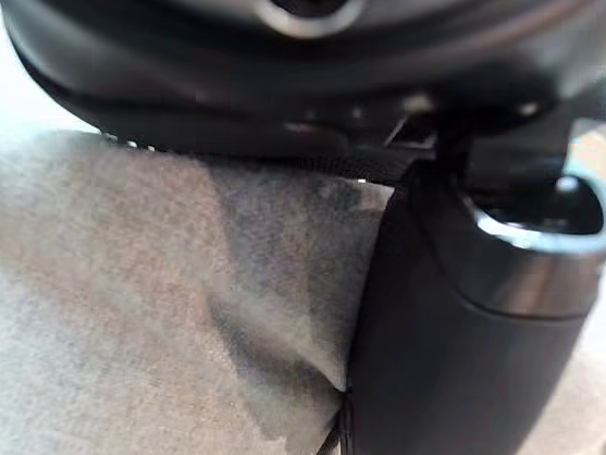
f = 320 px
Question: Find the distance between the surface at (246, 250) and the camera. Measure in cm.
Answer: 6.6 cm

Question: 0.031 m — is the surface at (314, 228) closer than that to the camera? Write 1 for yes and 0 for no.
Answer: 0

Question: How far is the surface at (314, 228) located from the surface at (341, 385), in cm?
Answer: 3.9 cm

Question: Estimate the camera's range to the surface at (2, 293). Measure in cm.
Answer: 6.7 cm

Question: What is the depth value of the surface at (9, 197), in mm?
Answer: 69 mm

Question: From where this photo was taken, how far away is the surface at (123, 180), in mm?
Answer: 67 mm

